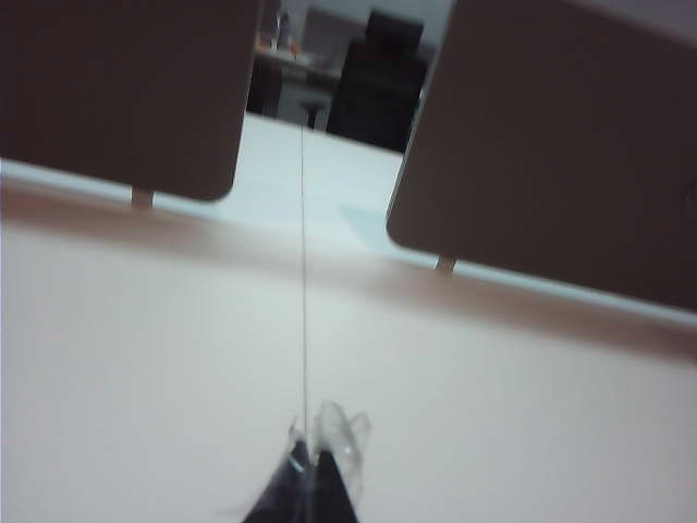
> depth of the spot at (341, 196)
87.0 centimetres.
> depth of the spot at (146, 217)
58.4 centimetres.
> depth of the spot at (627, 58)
57.0 centimetres.
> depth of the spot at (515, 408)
44.5 centimetres.
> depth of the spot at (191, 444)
31.3 centimetres.
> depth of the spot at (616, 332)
66.2 centimetres.
